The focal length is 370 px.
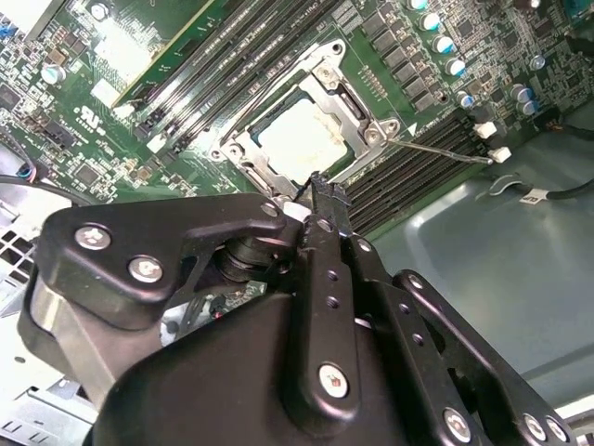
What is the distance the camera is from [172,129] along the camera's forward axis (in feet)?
0.702

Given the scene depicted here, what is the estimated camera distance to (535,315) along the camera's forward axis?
16.1 centimetres

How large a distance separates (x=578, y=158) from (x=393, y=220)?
0.108 meters

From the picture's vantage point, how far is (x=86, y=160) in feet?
0.756

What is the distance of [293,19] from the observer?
189mm

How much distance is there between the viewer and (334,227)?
12.5 centimetres

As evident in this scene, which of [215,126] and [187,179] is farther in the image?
[187,179]

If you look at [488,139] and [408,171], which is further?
[408,171]

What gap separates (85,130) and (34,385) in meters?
0.157

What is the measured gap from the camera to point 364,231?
0.850 ft

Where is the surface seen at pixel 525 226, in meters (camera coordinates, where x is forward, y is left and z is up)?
(0.195, -0.123, -0.003)

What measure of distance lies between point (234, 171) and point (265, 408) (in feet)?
0.620

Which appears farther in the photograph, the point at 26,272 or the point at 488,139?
the point at 26,272

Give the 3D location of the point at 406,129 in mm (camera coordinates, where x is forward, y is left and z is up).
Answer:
(222, -68, 55)

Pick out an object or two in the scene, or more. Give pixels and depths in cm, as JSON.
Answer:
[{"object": "chip", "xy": [302, 139], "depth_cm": 21.7}]

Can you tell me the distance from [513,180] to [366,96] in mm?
100

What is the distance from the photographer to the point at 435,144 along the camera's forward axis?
0.225 meters

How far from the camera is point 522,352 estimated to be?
153 mm
